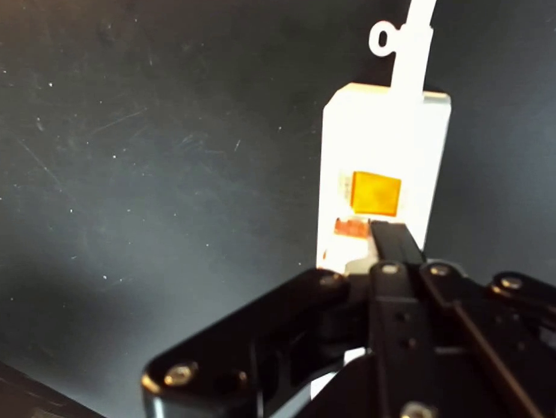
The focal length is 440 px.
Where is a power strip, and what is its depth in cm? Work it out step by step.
Location: (382, 137)
Opposite edges: (322, 124), (446, 131)
Apparent span = sqrt((446 - 322)^2 + (131 - 124)^2) = 124 px
Real span: about 5.4 cm
Distance from the camera = focal length * real span / apparent span = 440 * 5.4 / 124 = 19.2 cm
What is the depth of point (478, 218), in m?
0.227
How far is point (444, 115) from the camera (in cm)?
18.7
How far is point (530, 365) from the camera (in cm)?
8.2
